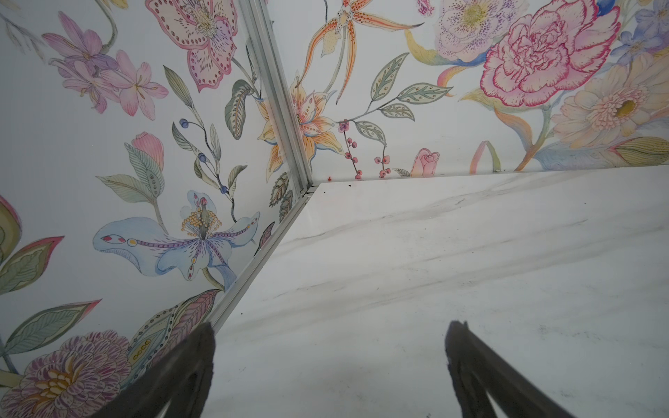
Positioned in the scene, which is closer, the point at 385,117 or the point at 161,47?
the point at 161,47

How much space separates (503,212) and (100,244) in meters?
0.479

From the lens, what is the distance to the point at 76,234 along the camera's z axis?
0.223 m

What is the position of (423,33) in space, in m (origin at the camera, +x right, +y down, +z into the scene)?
(0.149, -0.259, 0.379)

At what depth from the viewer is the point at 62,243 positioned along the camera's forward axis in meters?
0.215

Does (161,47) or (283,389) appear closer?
(283,389)

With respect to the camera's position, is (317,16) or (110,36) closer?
(110,36)

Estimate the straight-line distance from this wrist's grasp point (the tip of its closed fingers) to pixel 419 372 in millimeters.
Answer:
140

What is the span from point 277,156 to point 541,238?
45.0 cm

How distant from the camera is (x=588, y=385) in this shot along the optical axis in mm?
160

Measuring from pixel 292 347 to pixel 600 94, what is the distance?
1.760 feet

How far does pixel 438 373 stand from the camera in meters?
0.185

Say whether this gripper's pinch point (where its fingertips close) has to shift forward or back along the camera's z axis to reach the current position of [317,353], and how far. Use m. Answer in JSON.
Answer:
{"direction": "forward", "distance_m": 0.123}

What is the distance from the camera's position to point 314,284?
0.288 m

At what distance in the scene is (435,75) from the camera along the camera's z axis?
402mm

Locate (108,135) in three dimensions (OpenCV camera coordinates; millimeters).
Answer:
(-234, -67, 245)

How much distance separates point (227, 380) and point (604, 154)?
60.4 centimetres

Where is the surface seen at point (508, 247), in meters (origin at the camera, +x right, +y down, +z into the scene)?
(0.204, 0.047, 0.270)

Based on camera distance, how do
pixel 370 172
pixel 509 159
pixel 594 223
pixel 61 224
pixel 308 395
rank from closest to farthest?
pixel 308 395 → pixel 61 224 → pixel 594 223 → pixel 509 159 → pixel 370 172

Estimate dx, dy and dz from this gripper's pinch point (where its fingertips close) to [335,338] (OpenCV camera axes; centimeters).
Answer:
(0.3, 7.1, 13.1)

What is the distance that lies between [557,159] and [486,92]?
16.4cm

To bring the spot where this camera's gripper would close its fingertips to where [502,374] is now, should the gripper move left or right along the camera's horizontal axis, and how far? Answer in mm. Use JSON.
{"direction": "right", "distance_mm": 49}

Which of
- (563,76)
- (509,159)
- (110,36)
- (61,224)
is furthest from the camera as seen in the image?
(509,159)

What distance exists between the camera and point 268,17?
0.434 meters

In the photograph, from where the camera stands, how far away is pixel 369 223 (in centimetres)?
36.3

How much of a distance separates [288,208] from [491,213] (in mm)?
387

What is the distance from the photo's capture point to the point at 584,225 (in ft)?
0.888
